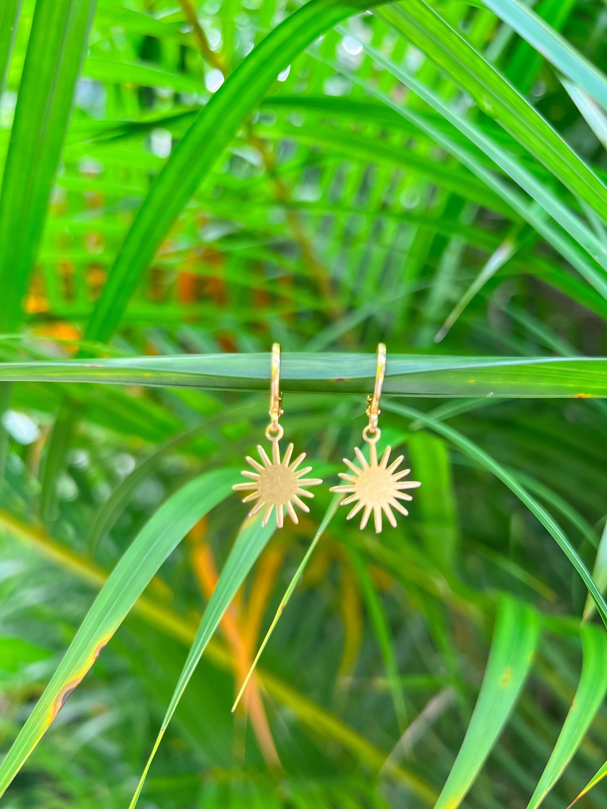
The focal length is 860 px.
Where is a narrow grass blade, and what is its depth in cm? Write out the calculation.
Location: (290, 590)
Edges: (233, 711), (338, 494)
Span in the image = sqrt((338 - 233)**2 + (711 - 494)**2) = 241 px
Physical span ~ 4.0 cm
Distance from the camera = focal length * physical span / span in the image = 860 * 4.0 / 241 = 14.3 cm
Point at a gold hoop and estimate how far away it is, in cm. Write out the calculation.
Location: (275, 390)
Edges: (274, 432), (275, 343)
Span in the image = sqrt((275 - 274)**2 + (432 - 343)**2) = 89 px
Physical span ~ 1.5 cm
Distance from the camera = focal length * physical span / span in the image = 860 * 1.5 / 89 = 14.5 cm
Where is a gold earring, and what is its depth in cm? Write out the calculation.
Location: (375, 474)
Edges: (375, 532), (380, 343)
Span in the image = sqrt((380 - 375)**2 + (532 - 343)**2) = 189 px
Physical span ~ 3.7 cm
Distance from the camera = focal length * physical span / span in the image = 860 * 3.7 / 189 = 16.8 cm
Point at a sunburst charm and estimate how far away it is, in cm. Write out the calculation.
Location: (277, 484)
Edges: (279, 527), (281, 430)
Span in the image = sqrt((281 - 279)**2 + (527 - 430)**2) = 97 px
Physical span ~ 1.9 cm
Distance from the camera = focal length * physical span / span in the image = 860 * 1.9 / 97 = 16.8 cm
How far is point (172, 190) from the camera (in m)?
0.181
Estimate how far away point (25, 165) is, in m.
0.169
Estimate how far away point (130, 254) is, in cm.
18.8
